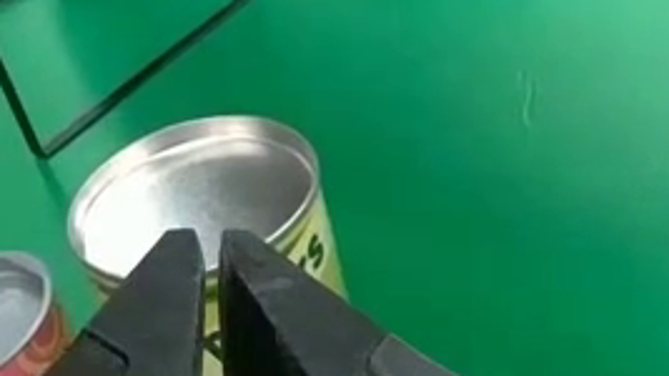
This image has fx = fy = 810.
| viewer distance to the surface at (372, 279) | 12 in. |
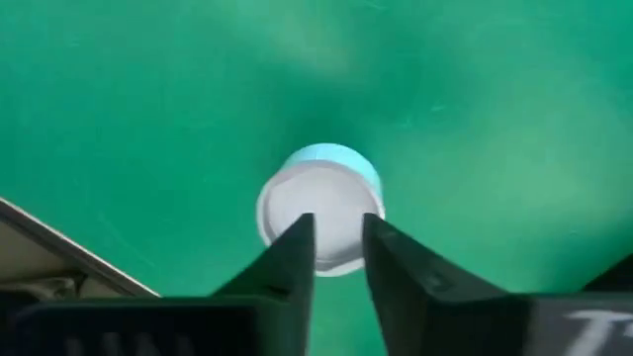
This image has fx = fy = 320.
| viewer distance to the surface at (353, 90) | 6 in. |
